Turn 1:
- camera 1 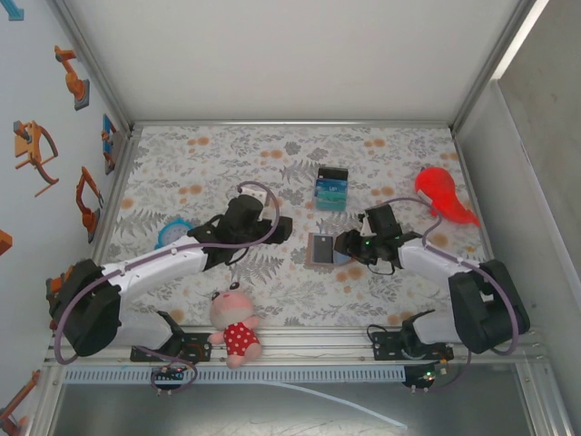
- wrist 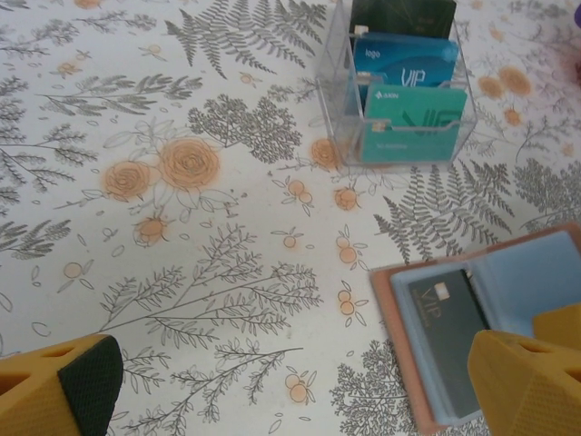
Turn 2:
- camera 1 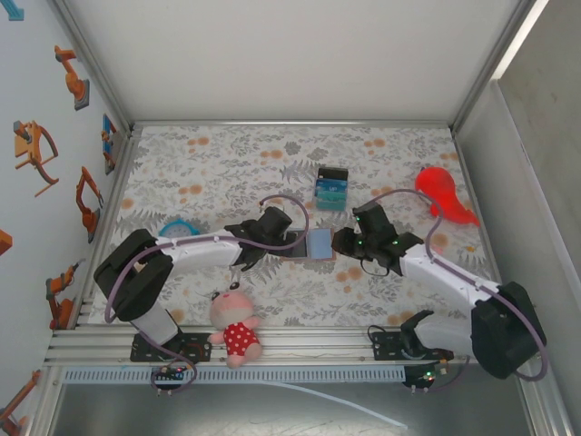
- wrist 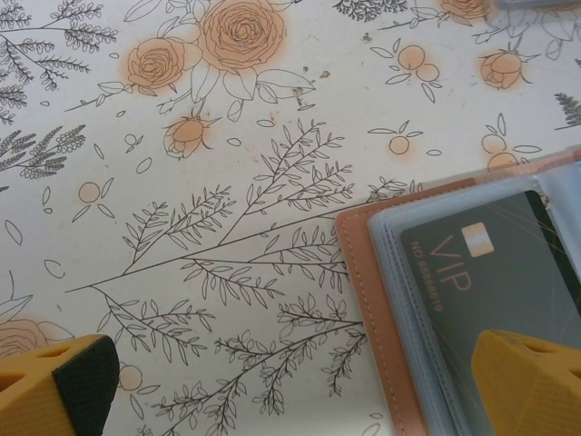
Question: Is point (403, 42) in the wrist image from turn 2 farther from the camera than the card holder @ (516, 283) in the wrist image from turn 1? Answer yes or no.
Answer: No.

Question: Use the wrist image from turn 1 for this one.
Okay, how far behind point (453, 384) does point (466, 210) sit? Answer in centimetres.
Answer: ~7.3 centimetres.

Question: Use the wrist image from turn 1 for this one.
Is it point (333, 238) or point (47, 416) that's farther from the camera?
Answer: Point (333, 238).

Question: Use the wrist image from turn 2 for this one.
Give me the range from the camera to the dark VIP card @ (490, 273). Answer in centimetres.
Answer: ~12.5 centimetres.

